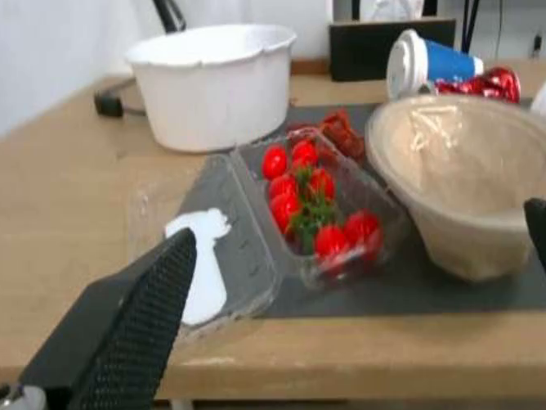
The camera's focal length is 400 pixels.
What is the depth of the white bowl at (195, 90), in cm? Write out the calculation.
True size: about 18.3 cm
Edge pixels: (143, 97), (288, 78)
Apparent size = sqrt((288 - 143)^2 + (97 - 78)^2) = 146 px
Distance = focal length * true size / apparent size = 400 * 18.3 / 146 = 50.1 cm
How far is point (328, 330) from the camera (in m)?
0.266
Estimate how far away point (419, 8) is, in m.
0.755
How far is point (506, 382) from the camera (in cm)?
24.2
